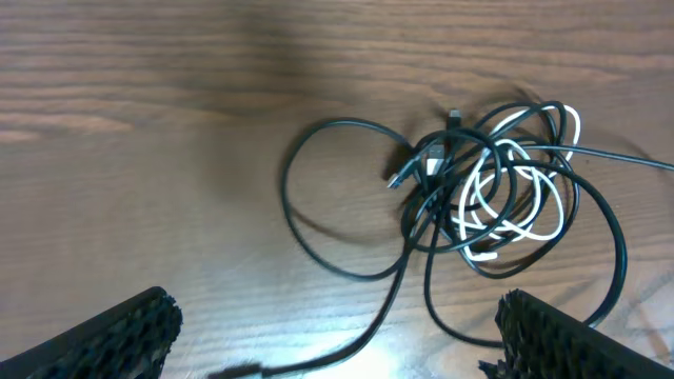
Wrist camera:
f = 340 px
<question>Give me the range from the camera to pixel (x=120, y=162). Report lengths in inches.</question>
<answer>9.8in.</answer>
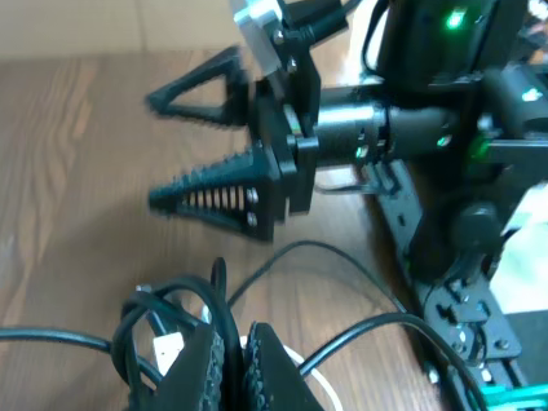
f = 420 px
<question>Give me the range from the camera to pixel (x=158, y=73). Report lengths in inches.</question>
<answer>29.2in.</answer>
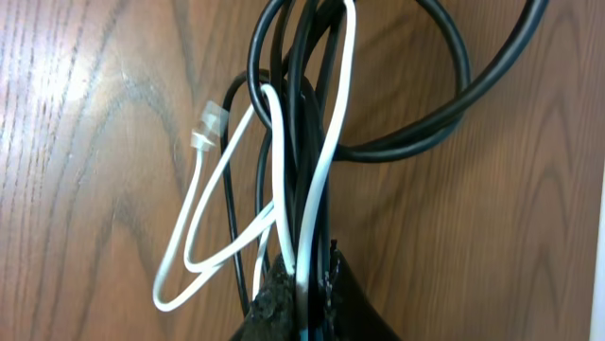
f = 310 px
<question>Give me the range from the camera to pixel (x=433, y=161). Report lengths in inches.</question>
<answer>12.9in.</answer>
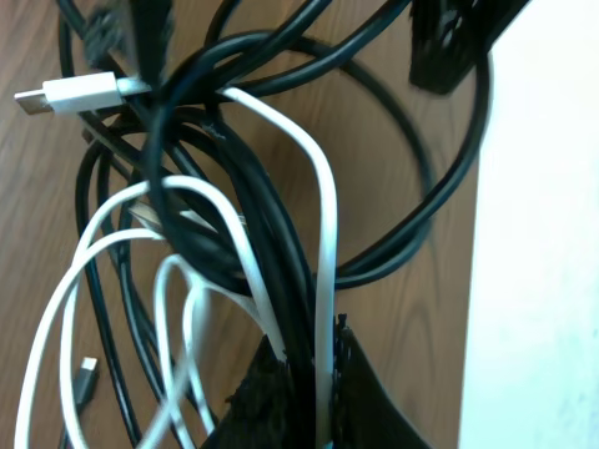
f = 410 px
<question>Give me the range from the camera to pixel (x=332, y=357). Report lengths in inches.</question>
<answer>3.0in.</answer>
